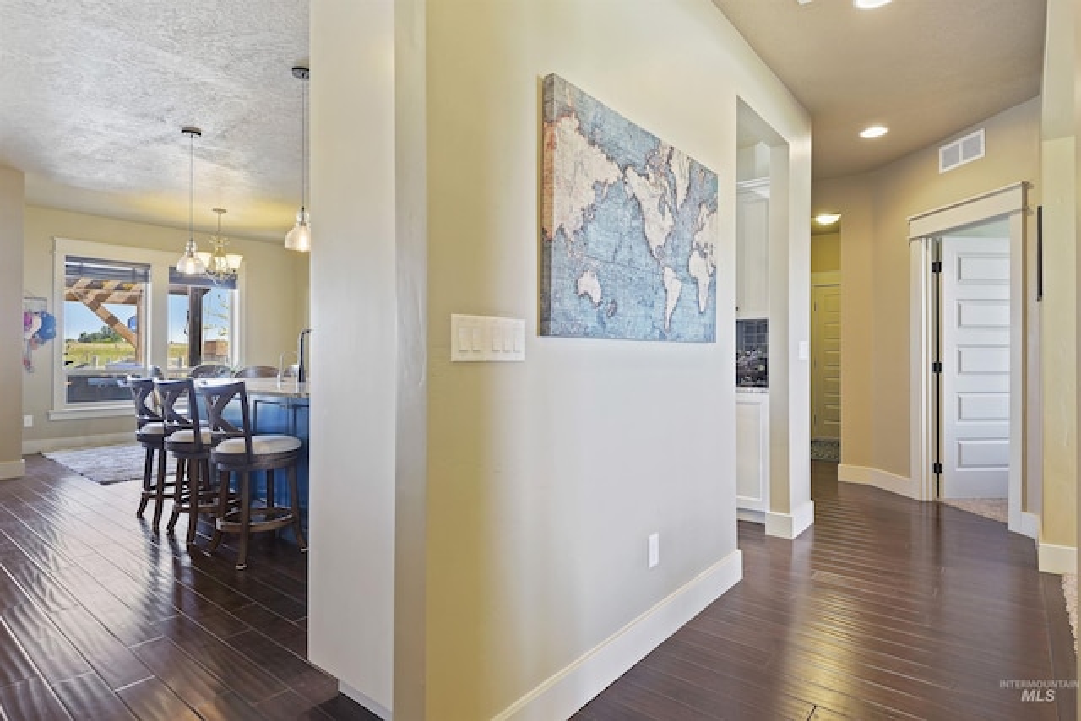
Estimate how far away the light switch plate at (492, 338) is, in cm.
153.4
